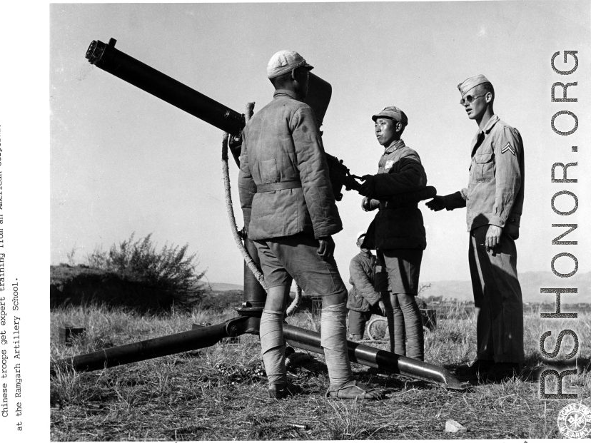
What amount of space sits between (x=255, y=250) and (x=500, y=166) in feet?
6.17

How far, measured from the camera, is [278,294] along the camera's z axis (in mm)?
4031

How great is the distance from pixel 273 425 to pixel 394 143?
2.85 metres

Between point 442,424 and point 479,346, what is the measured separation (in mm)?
1536

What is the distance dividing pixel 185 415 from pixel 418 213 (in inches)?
99.1

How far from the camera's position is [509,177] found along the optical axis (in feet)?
14.6

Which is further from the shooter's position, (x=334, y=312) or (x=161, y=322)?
(x=161, y=322)

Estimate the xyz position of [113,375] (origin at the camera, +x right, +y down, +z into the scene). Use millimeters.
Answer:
(-1249, 1055, 4293)

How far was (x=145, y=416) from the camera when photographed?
3.46m

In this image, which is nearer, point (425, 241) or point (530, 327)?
point (425, 241)

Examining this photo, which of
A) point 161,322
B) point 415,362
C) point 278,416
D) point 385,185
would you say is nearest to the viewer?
point 278,416

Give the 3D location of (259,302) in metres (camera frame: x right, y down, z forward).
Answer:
(-0.27, 0.62, 4.77)

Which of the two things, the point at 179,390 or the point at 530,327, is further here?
the point at 530,327

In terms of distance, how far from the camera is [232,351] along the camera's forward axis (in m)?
5.28

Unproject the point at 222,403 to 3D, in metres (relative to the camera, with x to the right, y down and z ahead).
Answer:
(-0.44, 1.09, 3.77)

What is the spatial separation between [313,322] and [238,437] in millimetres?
4258

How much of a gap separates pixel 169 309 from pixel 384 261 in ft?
16.4

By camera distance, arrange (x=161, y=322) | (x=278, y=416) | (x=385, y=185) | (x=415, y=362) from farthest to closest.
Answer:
(x=161, y=322)
(x=385, y=185)
(x=415, y=362)
(x=278, y=416)

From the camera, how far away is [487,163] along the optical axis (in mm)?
4692

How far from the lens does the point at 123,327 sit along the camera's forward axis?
6.53m

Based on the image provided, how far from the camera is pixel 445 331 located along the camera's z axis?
6821 mm

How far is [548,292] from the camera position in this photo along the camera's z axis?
4032mm

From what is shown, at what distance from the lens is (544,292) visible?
402 centimetres
